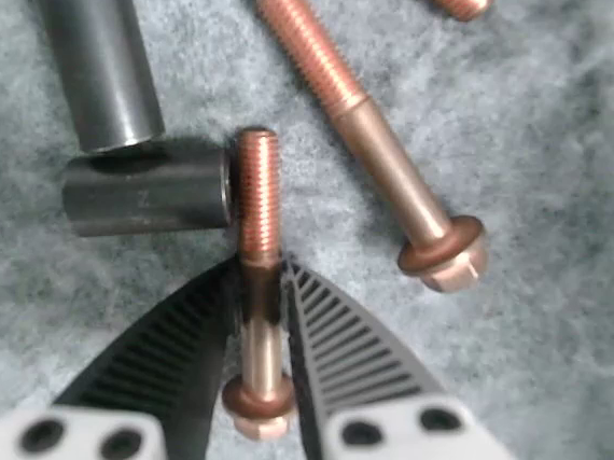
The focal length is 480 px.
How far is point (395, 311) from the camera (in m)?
0.130
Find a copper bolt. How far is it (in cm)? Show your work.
Location: (445, 254)
Edge pixels: (261, 13), (470, 283)
Size in pixels = √((470 − 261)² + (283 − 13)²) = 341 px
Real size ≈ 7.6 cm
Depth = focal length × real size ÷ size in pixels = 480 × 7.6 ÷ 341 = 10.7 cm
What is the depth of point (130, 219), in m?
0.107
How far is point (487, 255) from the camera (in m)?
0.111
